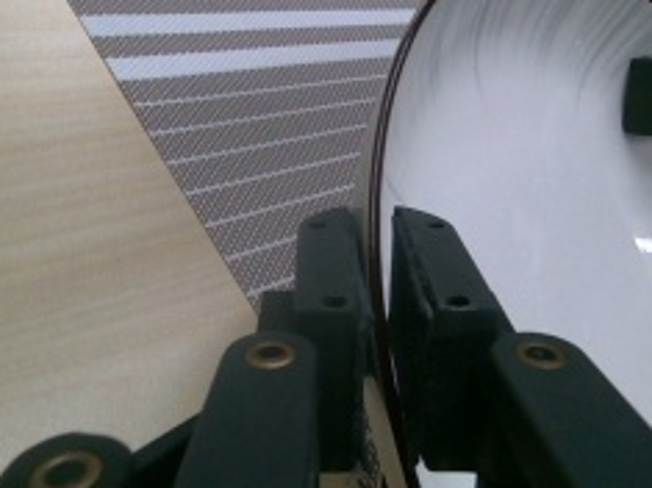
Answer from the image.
distance from camera to the sharply focused plate at (614, 250)?

7.5 inches

distance from camera to the spot at (12, 281)?

5.8 inches

distance from camera to the spot at (65, 167)?

6.8 inches

distance from camera to the spot at (84, 84)?

7.7 inches

distance from camera to the spot at (56, 397)?

5.4 inches

